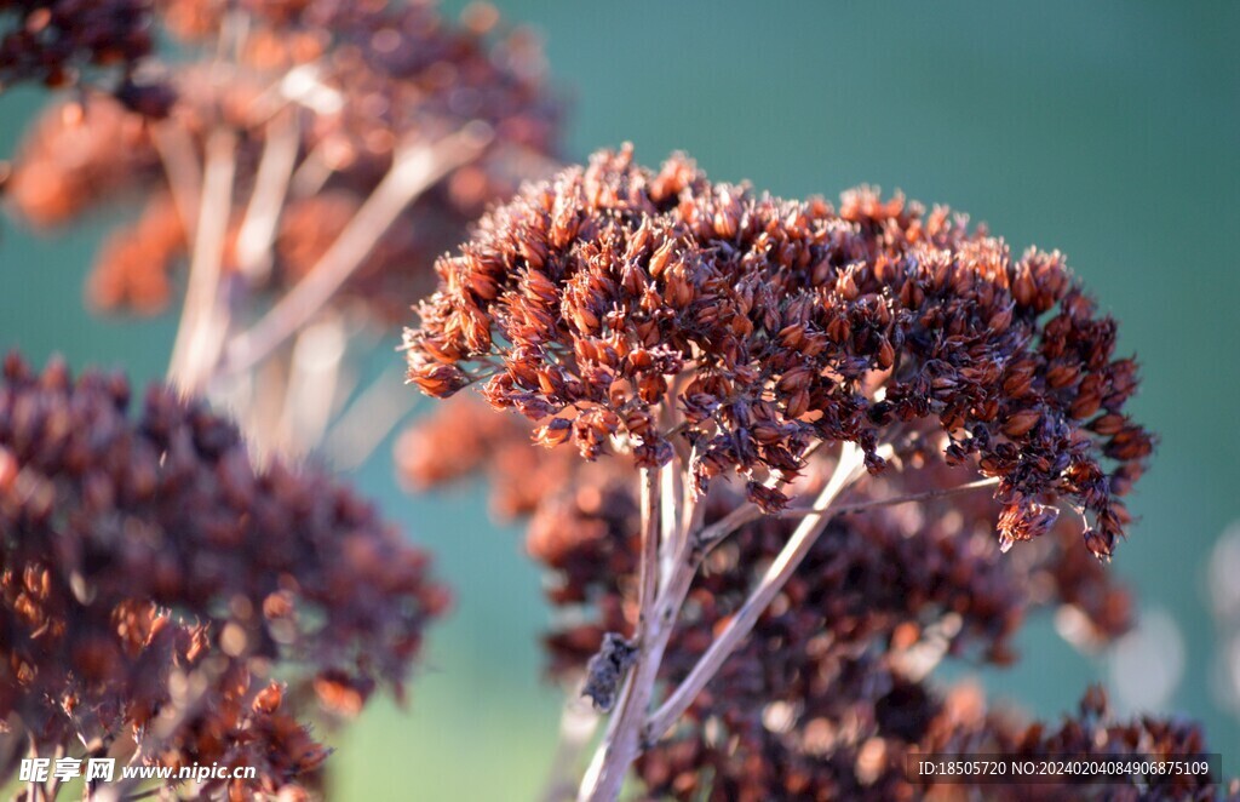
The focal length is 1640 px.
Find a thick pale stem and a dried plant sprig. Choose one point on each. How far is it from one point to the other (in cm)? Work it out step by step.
Thick pale stem: at (758, 595), depth ≈ 18.3 cm
Dried plant sprig: at (784, 337), depth ≈ 16.4 cm
Offset across the image ≈ 2.8 cm
Depth offset = 18.3 − 16.4 = 1.9 cm
Straight-line distance = √(offset across the image² + depth offset²) = √(2.8² + 1.9²) = 3.4 cm
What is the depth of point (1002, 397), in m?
0.17
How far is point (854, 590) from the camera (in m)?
0.21
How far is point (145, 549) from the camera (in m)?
0.17
